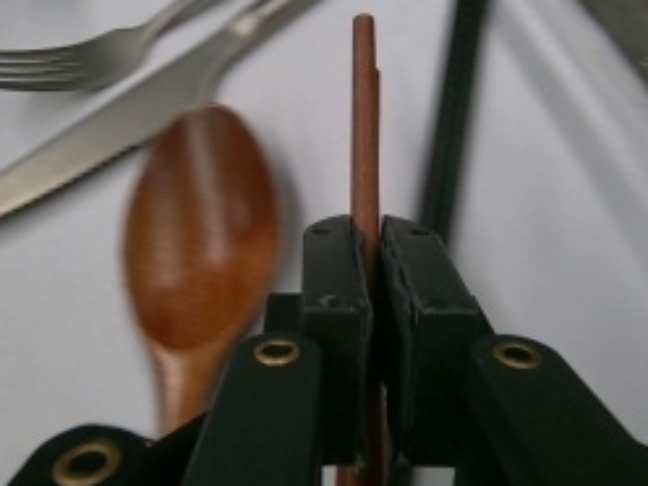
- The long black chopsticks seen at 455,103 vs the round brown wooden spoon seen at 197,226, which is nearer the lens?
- the round brown wooden spoon
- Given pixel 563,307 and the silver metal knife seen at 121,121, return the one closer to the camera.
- pixel 563,307
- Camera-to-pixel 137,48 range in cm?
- 18.8 cm
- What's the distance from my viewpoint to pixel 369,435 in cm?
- 8.2 cm
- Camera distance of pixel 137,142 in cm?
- 16.5 cm
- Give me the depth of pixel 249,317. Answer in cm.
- 13.4 cm
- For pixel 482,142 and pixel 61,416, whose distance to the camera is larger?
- pixel 482,142
